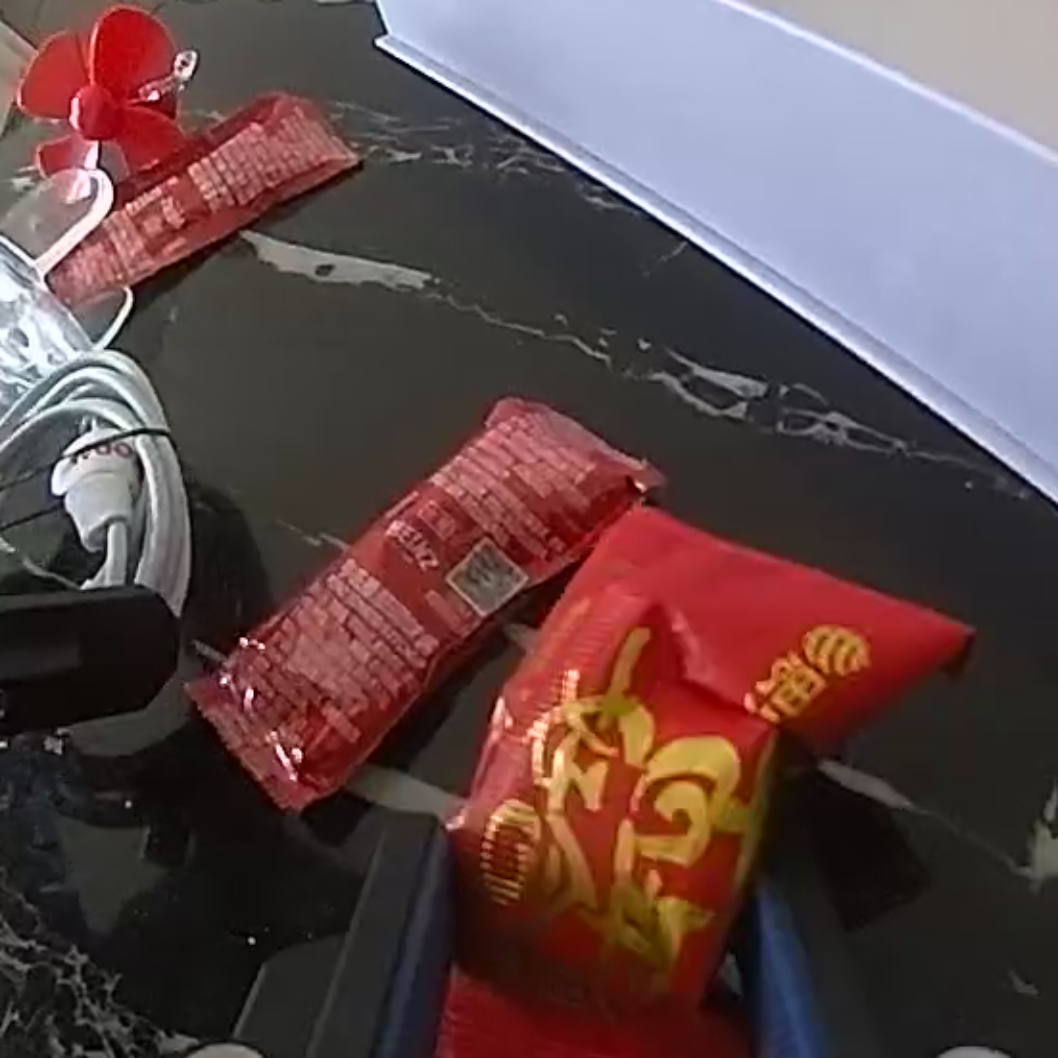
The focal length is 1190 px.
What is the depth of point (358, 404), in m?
0.212
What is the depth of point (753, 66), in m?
0.164
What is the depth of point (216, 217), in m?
0.250
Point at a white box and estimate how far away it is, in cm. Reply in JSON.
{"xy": [932, 125], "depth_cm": 14.1}
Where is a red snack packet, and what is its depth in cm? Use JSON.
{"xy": [312, 688], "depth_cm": 17.1}
